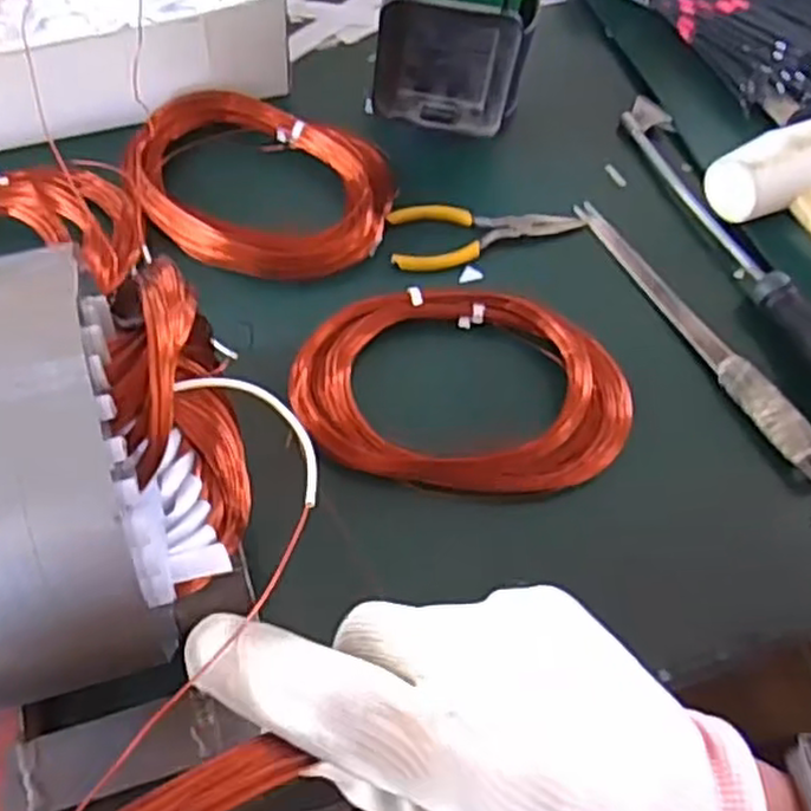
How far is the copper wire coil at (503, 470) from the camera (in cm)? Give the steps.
Edges: (287, 391), (631, 391)
True span: about 18.6 cm
Span in pixels = 631 - 287 = 344 px
Focal length: about 820 px
Depth = focal length * true span / span in pixels = 820 * 18.6 / 344 = 44.3 cm
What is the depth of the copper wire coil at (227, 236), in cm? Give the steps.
Edges: (130, 143), (382, 238)
True span: about 16.5 cm
Span in pixels = sqrt((382 - 130)^2 + (238 - 143)^2) = 269 px
Depth = focal length * true span / span in pixels = 820 * 16.5 / 269 = 50.3 cm
